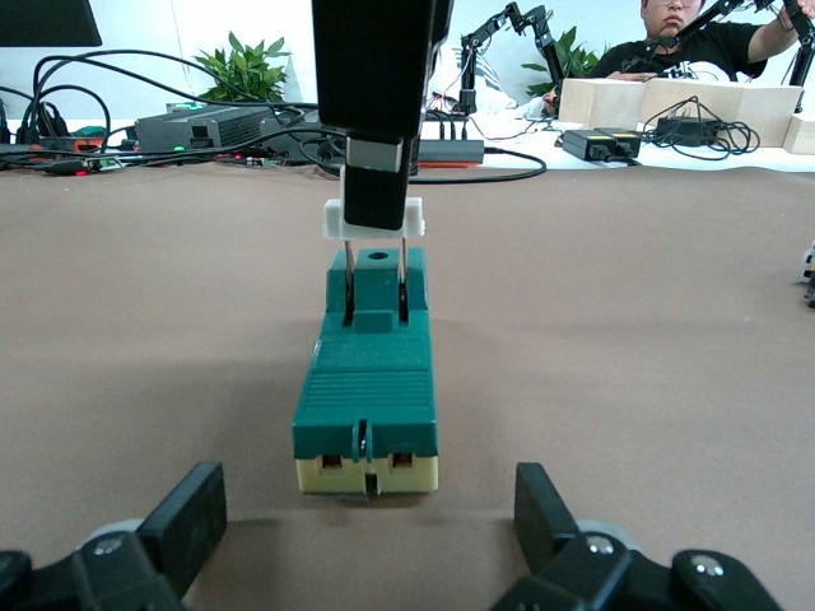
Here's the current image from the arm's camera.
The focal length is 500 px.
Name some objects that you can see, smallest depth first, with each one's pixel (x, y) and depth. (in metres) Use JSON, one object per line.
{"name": "gray power supply box", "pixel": [292, 149], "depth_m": 0.644}
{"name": "gray power supply box", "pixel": [212, 126], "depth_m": 0.675}
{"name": "beige box", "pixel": [768, 111], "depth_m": 0.794}
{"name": "black power adapter", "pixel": [685, 131], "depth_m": 0.812}
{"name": "beige box", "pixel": [594, 103], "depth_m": 0.978}

